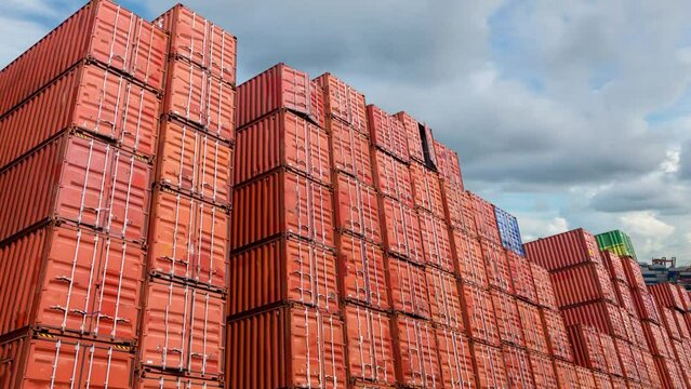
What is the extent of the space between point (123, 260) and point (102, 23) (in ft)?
24.5

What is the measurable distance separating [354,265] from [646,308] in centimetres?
3784

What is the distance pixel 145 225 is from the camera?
15.5 metres

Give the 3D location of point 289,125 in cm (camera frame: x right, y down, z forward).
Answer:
(-215, -262, 2128)

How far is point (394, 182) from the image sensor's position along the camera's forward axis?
25.8 m

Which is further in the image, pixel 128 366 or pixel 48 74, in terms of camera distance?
pixel 48 74

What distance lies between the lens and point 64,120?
15.1 metres

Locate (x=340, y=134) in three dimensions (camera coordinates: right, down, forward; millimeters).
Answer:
(-232, -2576, 23906)

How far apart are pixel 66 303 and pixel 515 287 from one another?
84.1ft

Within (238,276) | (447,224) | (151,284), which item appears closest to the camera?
(151,284)

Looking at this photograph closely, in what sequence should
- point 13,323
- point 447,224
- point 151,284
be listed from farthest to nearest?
1. point 447,224
2. point 151,284
3. point 13,323

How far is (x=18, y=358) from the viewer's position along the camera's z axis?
39.0 ft

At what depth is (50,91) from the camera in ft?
54.0

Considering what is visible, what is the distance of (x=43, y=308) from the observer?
1241 centimetres

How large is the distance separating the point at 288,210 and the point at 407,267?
6.80 metres

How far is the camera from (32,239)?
13578 millimetres

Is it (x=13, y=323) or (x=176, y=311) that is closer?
(x=13, y=323)

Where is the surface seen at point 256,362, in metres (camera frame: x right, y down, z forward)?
(-2.80, 5.30, 17.56)

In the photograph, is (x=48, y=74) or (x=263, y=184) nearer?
(x=48, y=74)

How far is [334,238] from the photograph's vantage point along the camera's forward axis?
21.2 meters

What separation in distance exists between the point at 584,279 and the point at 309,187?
28.1 m

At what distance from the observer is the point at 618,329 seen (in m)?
40.3

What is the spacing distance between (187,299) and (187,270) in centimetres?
88
